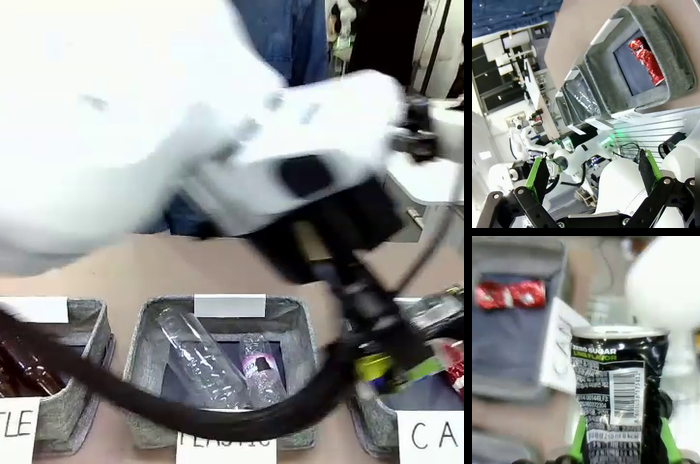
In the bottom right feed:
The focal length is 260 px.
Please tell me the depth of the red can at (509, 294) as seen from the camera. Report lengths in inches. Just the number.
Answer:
18.8
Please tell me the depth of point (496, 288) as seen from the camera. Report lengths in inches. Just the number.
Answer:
18.8
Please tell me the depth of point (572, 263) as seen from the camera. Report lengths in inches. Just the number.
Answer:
22.2
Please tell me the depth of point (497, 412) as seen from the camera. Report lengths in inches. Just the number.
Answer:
17.6
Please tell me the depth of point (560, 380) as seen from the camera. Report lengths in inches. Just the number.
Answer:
15.4
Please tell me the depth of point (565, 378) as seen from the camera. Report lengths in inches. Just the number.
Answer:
15.8
